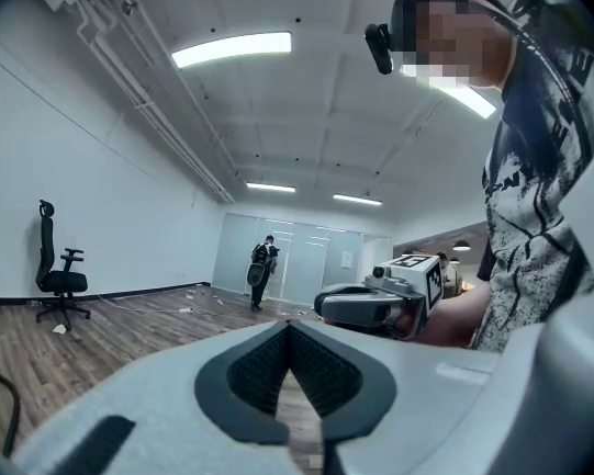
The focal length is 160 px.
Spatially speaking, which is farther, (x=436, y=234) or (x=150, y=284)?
(x=436, y=234)

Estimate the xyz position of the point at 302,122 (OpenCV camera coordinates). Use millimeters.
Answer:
(132, -2217, 2833)

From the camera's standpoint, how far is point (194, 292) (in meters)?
3.518

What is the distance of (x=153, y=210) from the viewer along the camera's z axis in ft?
8.103

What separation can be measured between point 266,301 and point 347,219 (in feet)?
11.162

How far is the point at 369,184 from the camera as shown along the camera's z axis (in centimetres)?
440.5

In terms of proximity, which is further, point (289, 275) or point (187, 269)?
point (289, 275)

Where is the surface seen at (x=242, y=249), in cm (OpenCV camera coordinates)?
(-168.4, 37.0, 491.1)

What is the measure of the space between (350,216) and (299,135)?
2.860 meters

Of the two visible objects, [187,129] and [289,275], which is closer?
[187,129]

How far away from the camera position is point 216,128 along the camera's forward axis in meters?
3.194

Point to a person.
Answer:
(260, 272)

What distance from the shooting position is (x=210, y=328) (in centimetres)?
192.9

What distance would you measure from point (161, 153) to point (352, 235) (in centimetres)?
522.9

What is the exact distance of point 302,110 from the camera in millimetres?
2671

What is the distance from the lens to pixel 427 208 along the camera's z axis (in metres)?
3.616

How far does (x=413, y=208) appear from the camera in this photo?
4238mm

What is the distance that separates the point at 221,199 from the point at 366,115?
4.692 metres
